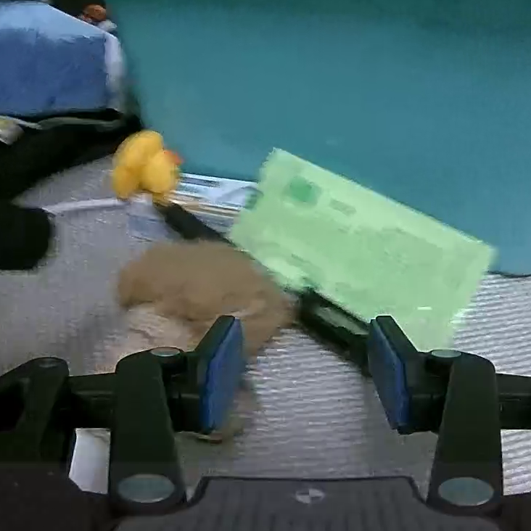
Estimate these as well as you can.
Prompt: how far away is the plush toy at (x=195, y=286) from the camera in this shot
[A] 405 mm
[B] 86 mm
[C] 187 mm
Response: [C] 187 mm

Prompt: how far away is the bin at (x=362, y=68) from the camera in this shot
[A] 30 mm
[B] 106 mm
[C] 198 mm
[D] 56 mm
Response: [C] 198 mm

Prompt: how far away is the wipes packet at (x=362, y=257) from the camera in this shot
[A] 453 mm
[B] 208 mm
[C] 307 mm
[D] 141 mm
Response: [B] 208 mm

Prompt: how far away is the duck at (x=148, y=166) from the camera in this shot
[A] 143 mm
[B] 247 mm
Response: [B] 247 mm

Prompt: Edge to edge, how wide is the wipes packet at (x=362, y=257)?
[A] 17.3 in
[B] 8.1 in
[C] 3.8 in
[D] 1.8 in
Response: [D] 1.8 in

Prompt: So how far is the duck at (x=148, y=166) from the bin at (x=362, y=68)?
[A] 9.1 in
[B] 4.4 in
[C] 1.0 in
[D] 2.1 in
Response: [B] 4.4 in

